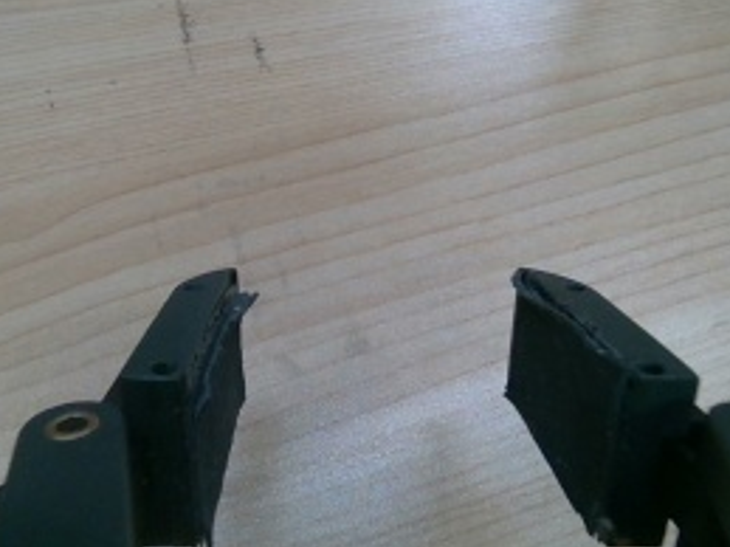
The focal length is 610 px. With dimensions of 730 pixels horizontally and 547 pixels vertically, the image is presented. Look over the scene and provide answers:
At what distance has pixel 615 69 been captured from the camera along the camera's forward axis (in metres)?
0.196

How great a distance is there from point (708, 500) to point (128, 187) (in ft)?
0.476

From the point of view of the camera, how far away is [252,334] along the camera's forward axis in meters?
0.142

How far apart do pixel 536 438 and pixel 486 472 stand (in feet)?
0.128

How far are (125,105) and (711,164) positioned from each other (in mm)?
168

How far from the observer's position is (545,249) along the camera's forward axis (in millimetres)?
160

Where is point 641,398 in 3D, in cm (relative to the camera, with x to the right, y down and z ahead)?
(3.1, 1.4, 7.2)

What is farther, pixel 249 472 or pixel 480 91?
pixel 480 91

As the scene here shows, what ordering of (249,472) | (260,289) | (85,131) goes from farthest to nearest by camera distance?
1. (85,131)
2. (260,289)
3. (249,472)

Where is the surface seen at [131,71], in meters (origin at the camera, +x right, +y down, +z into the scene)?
(-0.072, -0.062, 0.182)

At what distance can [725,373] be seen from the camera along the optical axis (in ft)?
0.481

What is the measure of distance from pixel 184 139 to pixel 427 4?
0.095 m

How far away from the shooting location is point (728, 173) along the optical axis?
0.177 metres

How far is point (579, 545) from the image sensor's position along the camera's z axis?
0.125 m

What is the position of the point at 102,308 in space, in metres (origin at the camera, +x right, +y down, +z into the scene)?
(-0.063, 0.008, 0.142)

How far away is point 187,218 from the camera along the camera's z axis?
0.157m

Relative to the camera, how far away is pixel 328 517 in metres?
0.123

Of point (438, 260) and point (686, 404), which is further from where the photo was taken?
point (438, 260)

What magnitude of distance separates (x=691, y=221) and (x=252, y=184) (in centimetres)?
11.7

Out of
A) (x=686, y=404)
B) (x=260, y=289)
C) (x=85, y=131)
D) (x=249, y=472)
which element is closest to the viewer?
(x=686, y=404)

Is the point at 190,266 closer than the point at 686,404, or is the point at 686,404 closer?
the point at 686,404

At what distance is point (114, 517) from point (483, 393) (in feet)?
0.324

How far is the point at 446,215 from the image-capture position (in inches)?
6.44
